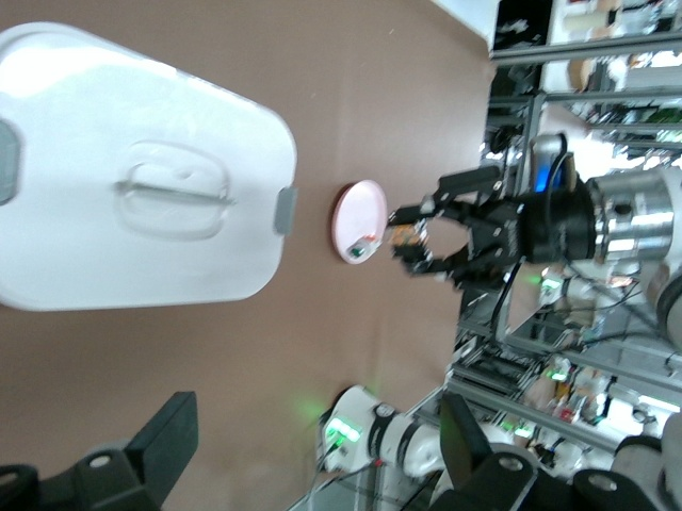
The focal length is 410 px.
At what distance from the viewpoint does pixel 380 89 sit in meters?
0.905

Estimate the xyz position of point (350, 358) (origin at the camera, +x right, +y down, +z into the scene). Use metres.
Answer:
(0.014, 0.243, 1.021)

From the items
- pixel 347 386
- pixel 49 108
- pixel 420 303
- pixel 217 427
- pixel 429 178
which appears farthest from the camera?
pixel 420 303

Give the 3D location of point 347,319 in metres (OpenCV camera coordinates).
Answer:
(0.008, 0.142, 0.980)

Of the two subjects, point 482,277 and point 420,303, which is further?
point 420,303

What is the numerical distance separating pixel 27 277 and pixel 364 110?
703mm

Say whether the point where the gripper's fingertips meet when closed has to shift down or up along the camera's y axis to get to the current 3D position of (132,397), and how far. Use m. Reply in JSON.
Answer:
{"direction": "down", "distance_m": 0.137}

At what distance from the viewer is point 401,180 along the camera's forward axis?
3.416 ft

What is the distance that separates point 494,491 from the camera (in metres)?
0.092

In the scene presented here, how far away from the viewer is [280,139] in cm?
52.0

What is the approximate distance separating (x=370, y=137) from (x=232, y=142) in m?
0.498

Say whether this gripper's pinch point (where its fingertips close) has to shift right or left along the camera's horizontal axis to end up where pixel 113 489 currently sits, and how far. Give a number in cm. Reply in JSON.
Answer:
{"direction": "left", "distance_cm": 4.1}

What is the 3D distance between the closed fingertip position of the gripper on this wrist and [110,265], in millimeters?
311

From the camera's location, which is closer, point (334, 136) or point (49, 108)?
point (49, 108)

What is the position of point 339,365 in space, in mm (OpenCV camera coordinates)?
(-12, 253, 989)

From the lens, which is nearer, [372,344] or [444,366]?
[372,344]

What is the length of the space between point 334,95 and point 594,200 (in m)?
0.553

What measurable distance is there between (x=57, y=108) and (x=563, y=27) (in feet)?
7.174

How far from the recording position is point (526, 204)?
40.5 centimetres

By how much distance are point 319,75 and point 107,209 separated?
19.93 inches

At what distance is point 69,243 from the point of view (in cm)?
35.6

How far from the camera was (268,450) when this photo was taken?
84.7cm

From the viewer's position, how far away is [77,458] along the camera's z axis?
54.8 centimetres

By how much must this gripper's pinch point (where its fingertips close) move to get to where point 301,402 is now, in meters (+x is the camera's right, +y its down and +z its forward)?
(-0.085, 0.251, 0.738)

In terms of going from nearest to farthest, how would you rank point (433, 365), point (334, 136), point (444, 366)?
point (334, 136) < point (433, 365) < point (444, 366)

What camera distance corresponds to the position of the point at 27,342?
18.85 inches

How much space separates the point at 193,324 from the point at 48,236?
1.085 feet
